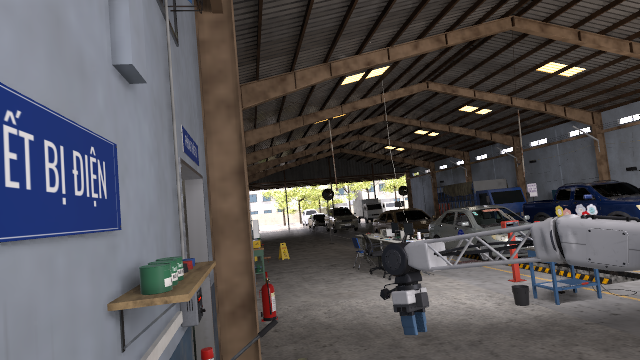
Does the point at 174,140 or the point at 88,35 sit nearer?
the point at 88,35

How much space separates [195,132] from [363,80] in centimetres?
1117.7

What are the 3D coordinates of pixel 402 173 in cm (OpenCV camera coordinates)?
(882.3, -69.5, 4348.2)

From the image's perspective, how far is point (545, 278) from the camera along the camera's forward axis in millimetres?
7801

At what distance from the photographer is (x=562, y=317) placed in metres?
5.37

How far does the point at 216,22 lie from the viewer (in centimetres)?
468.8

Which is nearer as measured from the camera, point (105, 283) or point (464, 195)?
point (105, 283)

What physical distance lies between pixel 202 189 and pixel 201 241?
1.663 feet

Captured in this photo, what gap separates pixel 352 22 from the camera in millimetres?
9270

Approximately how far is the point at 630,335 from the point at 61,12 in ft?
19.04

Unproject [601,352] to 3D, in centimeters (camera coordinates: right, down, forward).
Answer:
(286.4, 175.5, 413.7)

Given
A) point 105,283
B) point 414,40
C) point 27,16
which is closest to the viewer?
point 27,16

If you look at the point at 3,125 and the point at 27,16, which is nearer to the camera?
the point at 3,125

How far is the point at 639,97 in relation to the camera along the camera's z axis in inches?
681.63

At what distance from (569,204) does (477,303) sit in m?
8.04

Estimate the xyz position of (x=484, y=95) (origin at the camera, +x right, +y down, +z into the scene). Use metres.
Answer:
(7.498, -3.851, 18.532)

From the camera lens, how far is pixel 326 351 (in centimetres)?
491.6

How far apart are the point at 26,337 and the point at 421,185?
4083.1cm

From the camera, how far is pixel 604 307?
5.63 meters

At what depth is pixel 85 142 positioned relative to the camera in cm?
115.0

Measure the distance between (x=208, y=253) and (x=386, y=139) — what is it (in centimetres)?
2702.9

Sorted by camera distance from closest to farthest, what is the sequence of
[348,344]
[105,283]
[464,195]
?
[105,283] → [348,344] → [464,195]

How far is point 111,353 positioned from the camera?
124.7 centimetres
